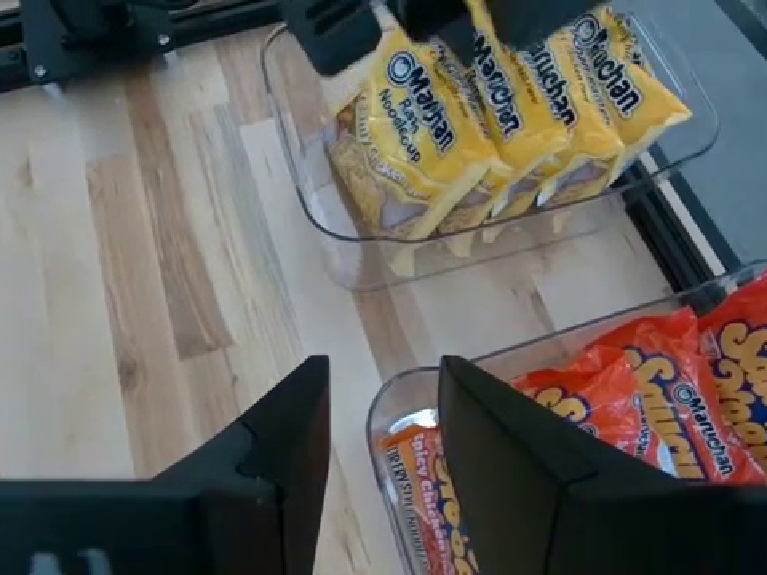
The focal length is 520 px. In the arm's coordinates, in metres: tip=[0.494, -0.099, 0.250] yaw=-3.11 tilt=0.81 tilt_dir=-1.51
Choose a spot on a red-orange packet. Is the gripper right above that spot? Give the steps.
Red-orange packet: at (766, 348)
Going straight down, the gripper lands at: (368, 486)
Error right in the picture: about 0.215 m
Error up in the picture: about 0.060 m
Picture right, in the arm's axes = (cos(yaw), sin(yaw)) = (cos(-3.11), sin(-3.11)) = (-1.000, -0.032)
Picture up, in the arm's axes = (-sin(yaw), cos(yaw)) = (0.032, -1.000)
Move = error right * picture right + error up * picture up = 0.215 * (-1.000, -0.032) + 0.060 * (0.032, -1.000) = (-0.213, -0.067) m
Goal = tip + move = (0.494, -0.099) + (-0.213, -0.067) = (0.281, -0.166) m
Distance to move = sqrt((-0.213)^2 + (-0.067)^2) = 0.223 m
Lined up (within 0.02 m)? 0.223 >= 0.02, so no
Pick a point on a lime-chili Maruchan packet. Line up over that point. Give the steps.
Lime-chili Maruchan packet: at (435, 534)
Going straight down, the gripper lands at: (368, 486)
Error right in the picture: about 0.035 m
Error up in the picture: about -0.029 m
Picture right, in the arm's axes = (cos(yaw), sin(yaw)) = (cos(-3.11), sin(-3.11)) = (-1.000, -0.032)
Picture up, in the arm's axes = (-sin(yaw), cos(yaw)) = (0.032, -1.000)
Move = error right * picture right + error up * picture up = 0.035 * (-1.000, -0.032) + (-0.029) * (0.032, -1.000) = (-0.036, 0.028) m
Goal = tip + move = (0.494, -0.099) + (-0.036, 0.028) = (0.458, -0.071) m
Distance to move = sqrt((-0.036)^2 + 0.028^2) = 0.046 m
Lined up before moving (within 0.02 m)? 0.046 >= 0.02, so no
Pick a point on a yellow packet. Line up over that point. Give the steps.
Yellow packet: at (647, 111)
Going straight down, the gripper lands at: (368, 486)
Error right in the picture: about 0.180 m
Error up in the picture: about 0.211 m
Picture right, in the arm's axes = (cos(yaw), sin(yaw)) = (cos(-3.11), sin(-3.11)) = (-1.000, -0.032)
Picture up, in the arm's axes = (-sin(yaw), cos(yaw)) = (0.032, -1.000)
Move = error right * picture right + error up * picture up = 0.180 * (-1.000, -0.032) + 0.211 * (0.032, -1.000) = (-0.173, -0.217) m
Goal = tip + move = (0.494, -0.099) + (-0.173, -0.217) = (0.321, -0.316) m
Distance to move = sqrt((-0.173)^2 + (-0.217)^2) = 0.278 m
Lined up before moving (within 0.02 m)? 0.278 >= 0.02, so no
